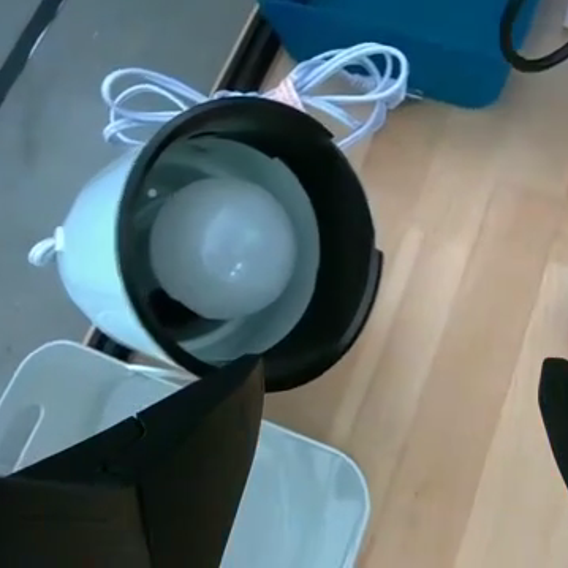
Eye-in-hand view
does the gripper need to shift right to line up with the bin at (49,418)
Nope.
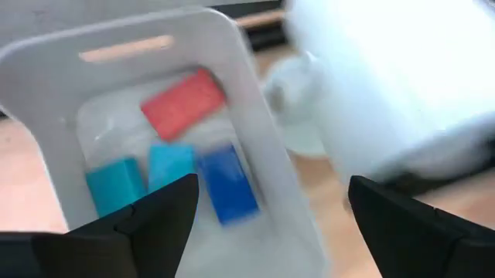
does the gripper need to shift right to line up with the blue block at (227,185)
Nope.
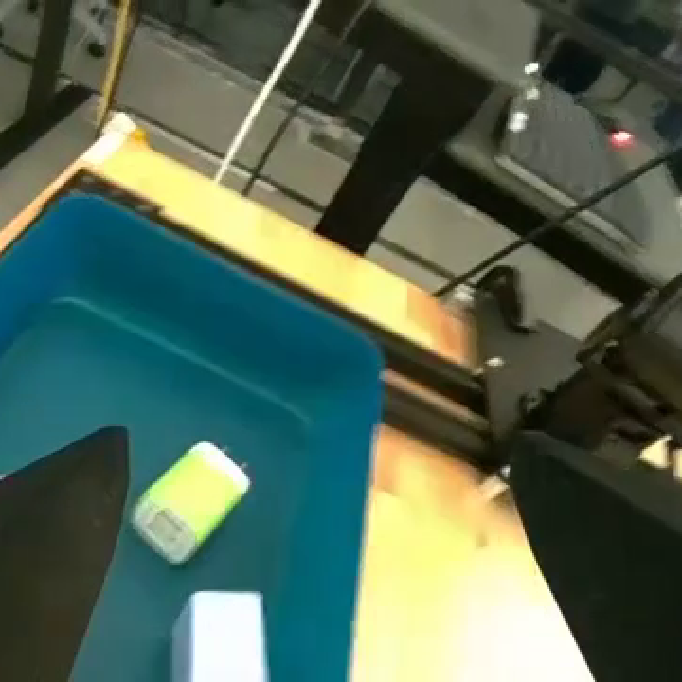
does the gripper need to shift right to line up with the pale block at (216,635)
Nope.
